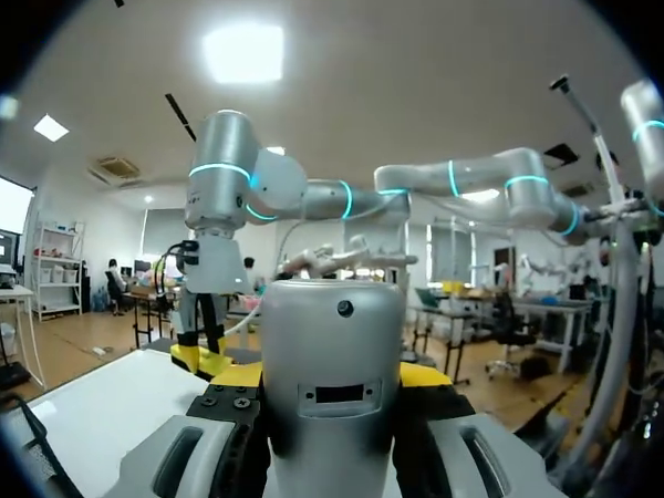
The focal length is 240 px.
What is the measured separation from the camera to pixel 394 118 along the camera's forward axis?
2167 millimetres

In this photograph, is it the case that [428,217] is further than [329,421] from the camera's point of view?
Yes

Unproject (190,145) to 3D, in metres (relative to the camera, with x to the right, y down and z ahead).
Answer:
(-1.886, -1.420, 2.517)

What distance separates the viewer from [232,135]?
29.9cm

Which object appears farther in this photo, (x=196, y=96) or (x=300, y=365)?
(x=196, y=96)

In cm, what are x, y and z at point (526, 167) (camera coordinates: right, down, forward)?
(44.4, -19.7, 37.8)

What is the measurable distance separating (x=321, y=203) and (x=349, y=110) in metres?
2.073

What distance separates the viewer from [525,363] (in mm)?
1715

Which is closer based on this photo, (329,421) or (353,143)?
(329,421)

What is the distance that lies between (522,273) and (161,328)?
5215 mm

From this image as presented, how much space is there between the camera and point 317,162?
3.259 meters

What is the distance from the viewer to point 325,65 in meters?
1.499

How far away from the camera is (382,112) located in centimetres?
208.3

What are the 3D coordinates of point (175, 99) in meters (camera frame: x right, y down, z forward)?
(-1.564, -1.539, 1.596)

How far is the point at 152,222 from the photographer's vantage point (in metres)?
4.034

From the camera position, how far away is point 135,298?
4.811 ft

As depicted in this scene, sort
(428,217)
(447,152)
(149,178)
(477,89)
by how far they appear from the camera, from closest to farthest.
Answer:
(477,89)
(447,152)
(149,178)
(428,217)

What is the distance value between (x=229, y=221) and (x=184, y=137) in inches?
118.44

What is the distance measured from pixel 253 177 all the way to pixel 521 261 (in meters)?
3.906

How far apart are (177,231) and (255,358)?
4.848 m

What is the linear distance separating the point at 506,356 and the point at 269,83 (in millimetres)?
4086

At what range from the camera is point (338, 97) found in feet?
6.296

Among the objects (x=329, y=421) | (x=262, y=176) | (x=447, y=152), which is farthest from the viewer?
(x=447, y=152)
